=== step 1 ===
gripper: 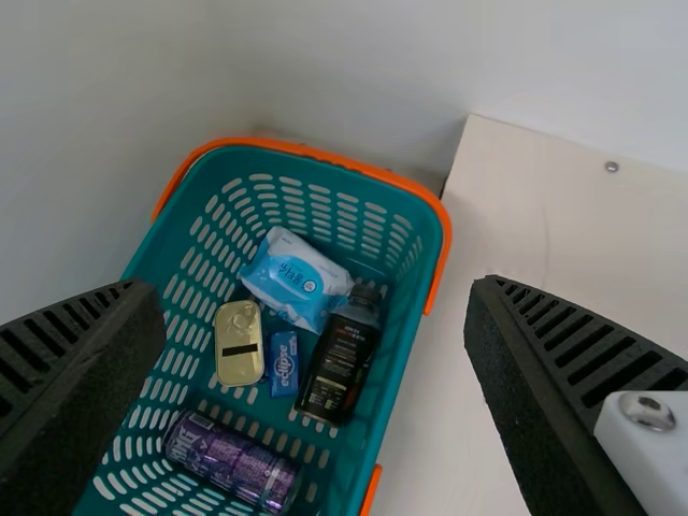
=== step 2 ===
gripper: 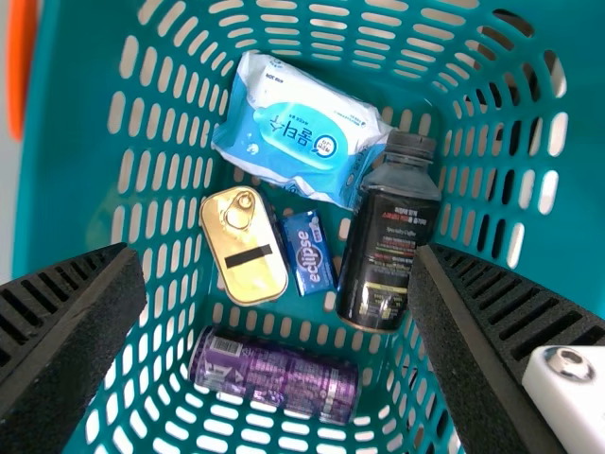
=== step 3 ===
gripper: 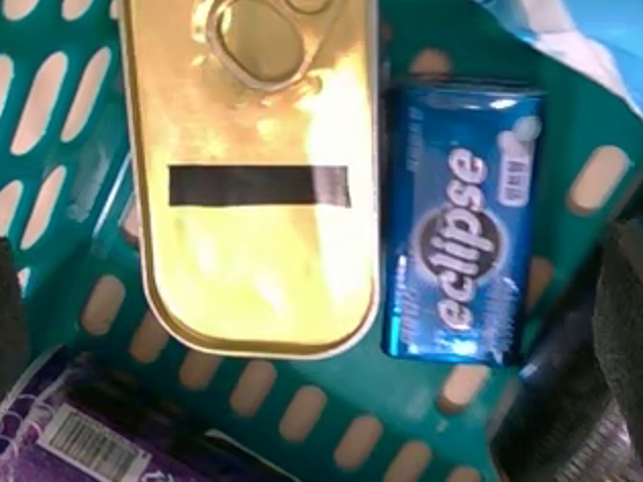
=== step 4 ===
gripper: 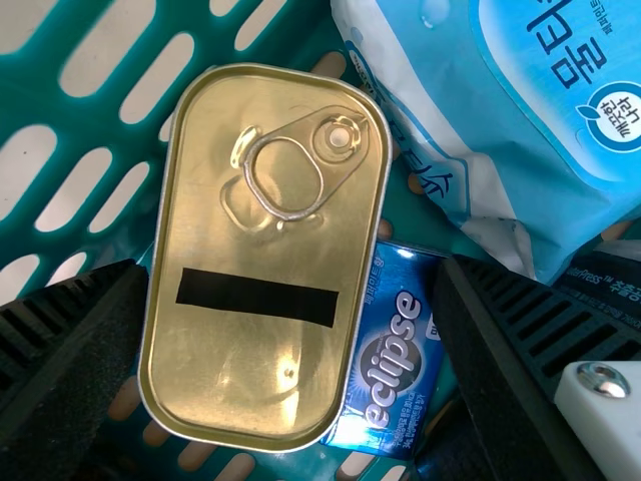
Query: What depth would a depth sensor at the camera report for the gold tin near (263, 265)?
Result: 10.4 cm
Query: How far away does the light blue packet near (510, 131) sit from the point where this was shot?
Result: 11.2 cm
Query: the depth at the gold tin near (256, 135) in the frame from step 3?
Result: 17.9 cm
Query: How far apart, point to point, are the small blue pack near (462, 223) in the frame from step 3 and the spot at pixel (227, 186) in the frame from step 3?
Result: 6.2 cm
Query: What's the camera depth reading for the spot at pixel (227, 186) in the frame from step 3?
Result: 18.4 cm
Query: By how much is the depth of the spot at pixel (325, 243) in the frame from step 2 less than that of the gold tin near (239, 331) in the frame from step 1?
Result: 16.9 cm
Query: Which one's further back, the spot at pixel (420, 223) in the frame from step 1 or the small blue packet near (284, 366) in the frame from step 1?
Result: the small blue packet near (284, 366) in the frame from step 1
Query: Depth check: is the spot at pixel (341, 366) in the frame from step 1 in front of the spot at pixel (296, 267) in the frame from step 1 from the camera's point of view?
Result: yes
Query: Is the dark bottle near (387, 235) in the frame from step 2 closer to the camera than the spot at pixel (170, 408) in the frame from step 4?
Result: no
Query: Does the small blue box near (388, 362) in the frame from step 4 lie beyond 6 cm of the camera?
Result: yes
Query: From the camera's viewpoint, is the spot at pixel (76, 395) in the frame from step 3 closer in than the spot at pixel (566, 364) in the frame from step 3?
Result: no
